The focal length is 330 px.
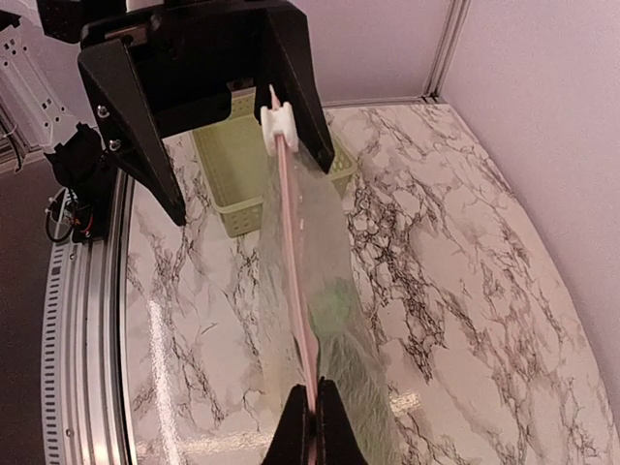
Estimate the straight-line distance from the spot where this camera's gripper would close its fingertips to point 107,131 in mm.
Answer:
137

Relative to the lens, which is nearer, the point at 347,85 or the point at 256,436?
the point at 256,436

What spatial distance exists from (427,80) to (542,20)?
1.214 feet

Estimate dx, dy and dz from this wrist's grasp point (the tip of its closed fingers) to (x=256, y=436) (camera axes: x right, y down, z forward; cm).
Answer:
(-5.5, 19.2, 24.7)

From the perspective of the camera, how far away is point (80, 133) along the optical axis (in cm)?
40.8

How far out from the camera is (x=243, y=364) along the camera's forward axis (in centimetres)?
38.9

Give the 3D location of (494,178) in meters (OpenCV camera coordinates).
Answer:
(0.381, -0.101, 0.582)

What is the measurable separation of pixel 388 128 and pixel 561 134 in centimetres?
34.1

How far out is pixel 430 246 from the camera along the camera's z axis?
49.3cm

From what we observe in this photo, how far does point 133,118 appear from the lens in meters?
0.108

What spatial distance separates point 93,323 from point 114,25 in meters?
0.424

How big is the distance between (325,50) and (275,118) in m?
0.618

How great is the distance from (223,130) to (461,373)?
58.2 cm

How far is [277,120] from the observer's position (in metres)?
0.119

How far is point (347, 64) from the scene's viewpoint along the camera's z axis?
0.674 meters

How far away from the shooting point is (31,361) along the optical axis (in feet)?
1.167

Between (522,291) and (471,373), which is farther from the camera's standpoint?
(522,291)

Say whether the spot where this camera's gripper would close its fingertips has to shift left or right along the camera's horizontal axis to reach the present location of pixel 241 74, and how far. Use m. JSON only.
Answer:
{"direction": "left", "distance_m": 0.032}

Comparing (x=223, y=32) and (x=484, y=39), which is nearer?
(x=223, y=32)

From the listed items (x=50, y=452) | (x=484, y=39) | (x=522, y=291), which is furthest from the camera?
(x=484, y=39)

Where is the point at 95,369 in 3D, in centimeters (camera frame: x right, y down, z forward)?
(-28.0, 18.9, 36.5)

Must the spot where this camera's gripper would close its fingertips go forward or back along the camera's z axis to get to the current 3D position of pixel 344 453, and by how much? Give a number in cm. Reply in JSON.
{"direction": "back", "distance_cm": 3.4}

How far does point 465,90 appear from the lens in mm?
660

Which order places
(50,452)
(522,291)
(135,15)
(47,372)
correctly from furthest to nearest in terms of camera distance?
(522,291), (47,372), (50,452), (135,15)

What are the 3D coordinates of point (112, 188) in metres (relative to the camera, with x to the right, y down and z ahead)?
(-0.335, -0.074, 0.525)

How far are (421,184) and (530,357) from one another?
0.344 m

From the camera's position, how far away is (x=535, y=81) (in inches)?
18.20
